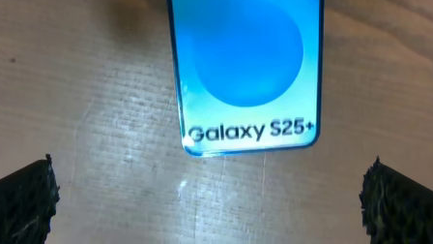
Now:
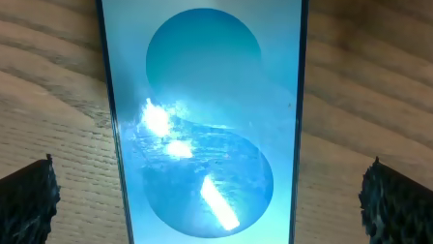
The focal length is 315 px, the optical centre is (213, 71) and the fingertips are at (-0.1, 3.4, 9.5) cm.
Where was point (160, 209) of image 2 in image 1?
[208, 80]
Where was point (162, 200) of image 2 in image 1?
[209, 70]
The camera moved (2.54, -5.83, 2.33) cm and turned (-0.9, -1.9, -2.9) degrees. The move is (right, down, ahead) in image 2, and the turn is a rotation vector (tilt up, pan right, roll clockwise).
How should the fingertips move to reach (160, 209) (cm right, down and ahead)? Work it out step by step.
In image 1: (208, 80)
Lens distortion: small
With the camera's turn undone = (208, 80) rotated by (0.9, 1.9, 2.9) degrees = (218, 75)
Disparity in y = 75 - 209 = -134 px
Pixels from centre = 75 - 71 = 4 px
Depth = (focal length × move down - pixels from centre × move ahead) / disparity = (315 × (-5.83) - 4 × 2.33) / (-134) = (-1836.45 - 9.32) / (-134) = -1845.77 / (-134) = 13.8 cm
Right of the camera = (x - centre x) × depth / focal length = (160 - 213) × 13.8 / 315 = -2.3 cm
Down from the camera = (y - centre y) × depth / focal length = (209 - 71) × 13.8 / 315 = 6.0 cm
From the fingertips = (right, down, depth) - fingertips = (-2.3, 6.0, 13.8) - (-0.1, 3.4, 9.5) = (-2.2, 2.6, 4.3) cm
Is that point where the fingertips would close? no
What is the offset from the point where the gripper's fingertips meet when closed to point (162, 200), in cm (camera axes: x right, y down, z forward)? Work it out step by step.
In image 1: (209, 70)
Lens distortion: small
With the camera's turn undone = (209, 70) rotated by (0.9, 1.9, 2.9) degrees = (220, 65)
Disparity in y = 65 - 200 = -135 px
Pixels from centre = 65 - 71 = -6 px
Depth = (focal length × move down - pixels from centre × move ahead) / disparity = (315 × (-5.83) - (-6) × 2.33) / (-135) = (-1836.45 - (-13.98)) / (-135) = -1822.47 / (-135) = 13.5 cm
Right of the camera = (x - centre x) × depth / focal length = (162 - 213) × 13.5 / 315 = -2.2 cm
Down from the camera = (y - centre y) × depth / focal length = (200 - 71) × 13.5 / 315 = 5.5 cm
From the fingertips = (right, down, depth) - fingertips = (-2.2, 5.5, 13.5) - (-0.1, 3.4, 9.5) = (-2.1, 2.1, 4.0) cm
Is that point where the fingertips would close? no
